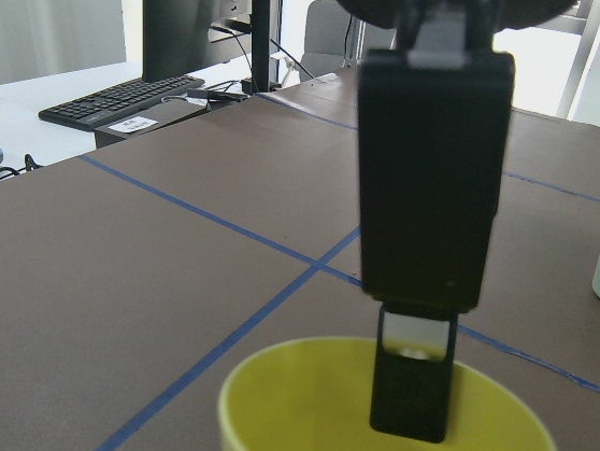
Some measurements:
> I need to know which of point (55, 398) and point (425, 442) is farther from the camera.
point (55, 398)
